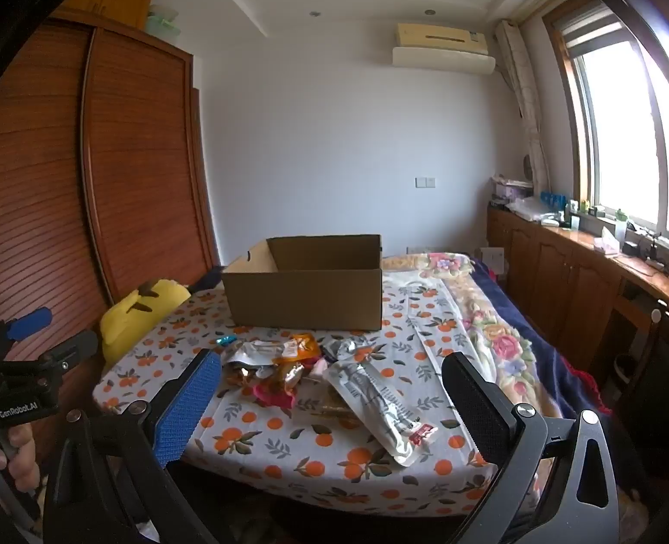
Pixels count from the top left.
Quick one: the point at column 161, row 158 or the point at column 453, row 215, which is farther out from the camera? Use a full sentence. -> Given the point at column 453, row 215 and the point at column 161, row 158, the farther one from the lens is the point at column 453, row 215.
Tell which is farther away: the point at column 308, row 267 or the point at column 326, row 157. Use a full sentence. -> Of the point at column 308, row 267 and the point at column 326, row 157, the one farther from the camera is the point at column 326, row 157.
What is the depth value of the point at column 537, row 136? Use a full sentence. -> From the viewpoint of this photo, the point at column 537, row 136 is 1390 mm away.
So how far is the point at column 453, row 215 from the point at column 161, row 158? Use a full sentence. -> A string stretched from the point at column 453, row 215 to the point at column 161, row 158 would measure 2164 mm.
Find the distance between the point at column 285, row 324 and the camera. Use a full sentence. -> As far as I can tell, the point at column 285, row 324 is 505 mm from the camera.
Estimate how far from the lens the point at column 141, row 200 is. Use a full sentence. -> Measured from the camera, the point at column 141, row 200 is 856 mm away.
